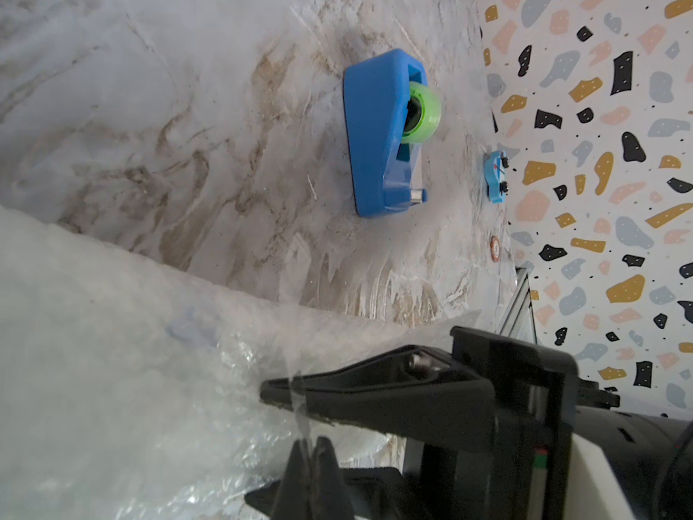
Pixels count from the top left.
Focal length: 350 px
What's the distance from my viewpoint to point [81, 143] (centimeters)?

about 14.4 cm

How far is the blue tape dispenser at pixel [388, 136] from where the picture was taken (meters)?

about 0.282 m

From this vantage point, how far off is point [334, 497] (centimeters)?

about 7.3 cm

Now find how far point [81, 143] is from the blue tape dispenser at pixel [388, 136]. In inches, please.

about 8.2 in

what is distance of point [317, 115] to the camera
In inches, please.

about 10.7 in

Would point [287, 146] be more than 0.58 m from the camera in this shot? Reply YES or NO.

NO

